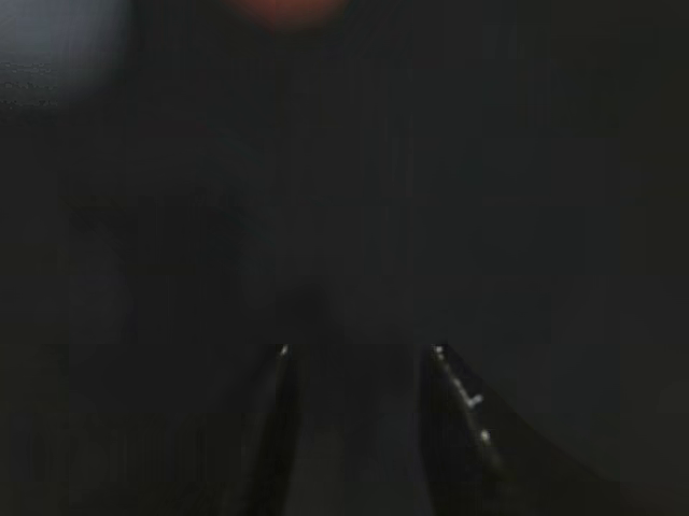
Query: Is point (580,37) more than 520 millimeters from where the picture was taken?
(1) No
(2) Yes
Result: 1
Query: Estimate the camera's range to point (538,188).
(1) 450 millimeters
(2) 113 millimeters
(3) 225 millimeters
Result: 3
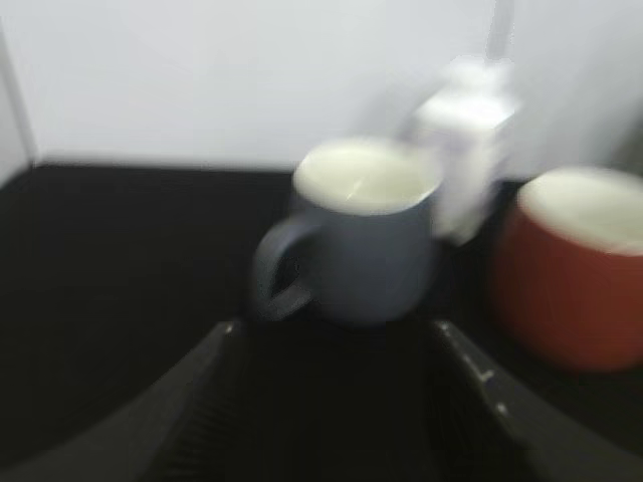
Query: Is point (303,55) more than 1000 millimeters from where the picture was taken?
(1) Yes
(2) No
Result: 2
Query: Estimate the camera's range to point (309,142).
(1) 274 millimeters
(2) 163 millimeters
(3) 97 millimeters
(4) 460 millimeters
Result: 4
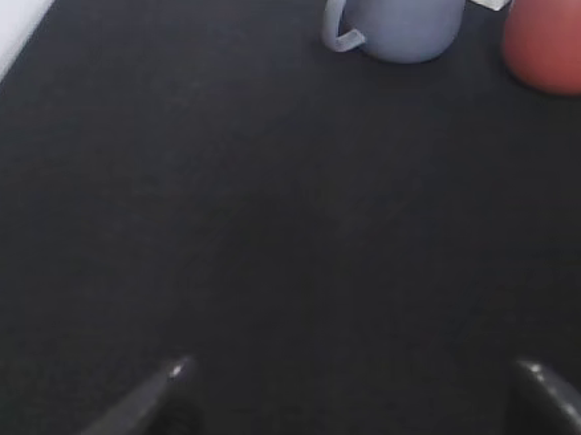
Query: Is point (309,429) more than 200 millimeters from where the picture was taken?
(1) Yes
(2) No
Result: 1
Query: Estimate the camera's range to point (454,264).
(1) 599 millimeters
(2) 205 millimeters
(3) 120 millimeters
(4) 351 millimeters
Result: 4
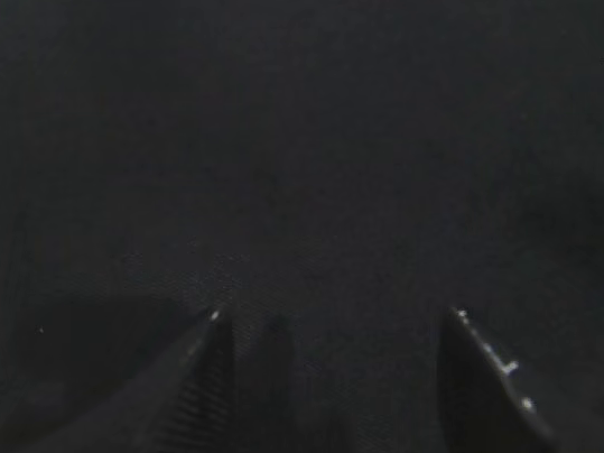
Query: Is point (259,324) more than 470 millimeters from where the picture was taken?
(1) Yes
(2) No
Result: 2
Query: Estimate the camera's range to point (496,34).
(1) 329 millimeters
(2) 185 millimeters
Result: 1
